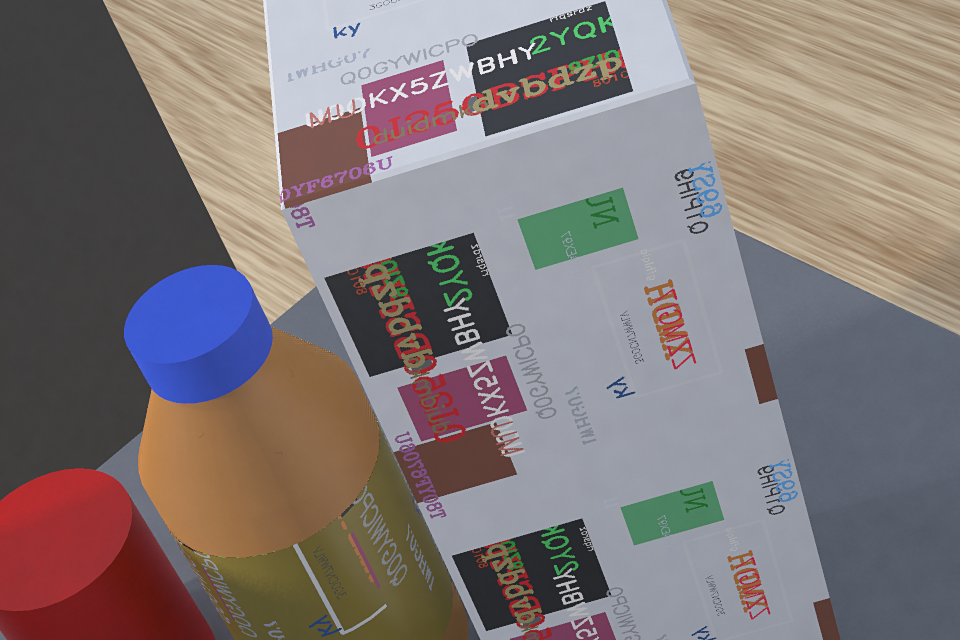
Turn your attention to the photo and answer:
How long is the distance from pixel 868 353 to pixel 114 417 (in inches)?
21.88

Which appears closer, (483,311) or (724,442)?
(483,311)

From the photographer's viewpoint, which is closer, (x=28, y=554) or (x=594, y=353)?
(x=594, y=353)

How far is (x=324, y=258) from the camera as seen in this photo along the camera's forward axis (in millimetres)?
349

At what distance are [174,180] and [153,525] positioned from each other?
0.43 meters

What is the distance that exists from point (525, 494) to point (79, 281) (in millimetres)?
620

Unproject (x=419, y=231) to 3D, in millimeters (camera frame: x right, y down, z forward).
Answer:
(-10, -15, 347)

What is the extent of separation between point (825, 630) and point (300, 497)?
0.389 ft

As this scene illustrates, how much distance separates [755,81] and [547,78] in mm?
1324

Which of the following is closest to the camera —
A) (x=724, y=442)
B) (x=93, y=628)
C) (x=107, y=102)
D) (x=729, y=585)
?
(x=724, y=442)

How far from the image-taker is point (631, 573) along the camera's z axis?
415mm

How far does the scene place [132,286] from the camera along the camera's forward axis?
3.285 ft

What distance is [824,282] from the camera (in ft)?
1.90

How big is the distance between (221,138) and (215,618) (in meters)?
1.27

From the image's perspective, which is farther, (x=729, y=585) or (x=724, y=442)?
(x=729, y=585)

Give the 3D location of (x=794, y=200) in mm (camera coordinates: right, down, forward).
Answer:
(237, -90, 1530)

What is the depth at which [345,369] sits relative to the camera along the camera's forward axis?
1.547 feet

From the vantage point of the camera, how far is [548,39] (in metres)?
0.35

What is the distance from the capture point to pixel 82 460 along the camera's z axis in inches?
40.26

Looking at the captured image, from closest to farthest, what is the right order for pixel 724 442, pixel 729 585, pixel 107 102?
pixel 724 442
pixel 729 585
pixel 107 102

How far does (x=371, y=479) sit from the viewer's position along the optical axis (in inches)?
18.40

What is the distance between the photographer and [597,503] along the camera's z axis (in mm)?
399

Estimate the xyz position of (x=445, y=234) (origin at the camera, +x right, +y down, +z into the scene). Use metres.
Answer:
(-0.006, -0.015, 0.349)
